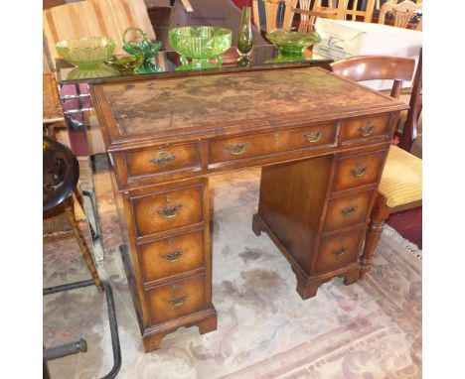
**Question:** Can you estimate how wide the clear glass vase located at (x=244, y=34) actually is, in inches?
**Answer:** 2.1 in

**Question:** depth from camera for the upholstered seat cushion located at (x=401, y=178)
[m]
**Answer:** 2.044 m

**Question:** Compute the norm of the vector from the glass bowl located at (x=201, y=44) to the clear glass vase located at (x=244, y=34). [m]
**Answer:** 0.233 m

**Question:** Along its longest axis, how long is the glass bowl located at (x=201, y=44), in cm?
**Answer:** 22.9 cm

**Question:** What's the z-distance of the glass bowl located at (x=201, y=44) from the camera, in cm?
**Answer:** 194.0 cm

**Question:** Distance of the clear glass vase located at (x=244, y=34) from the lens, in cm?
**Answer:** 207.9 cm

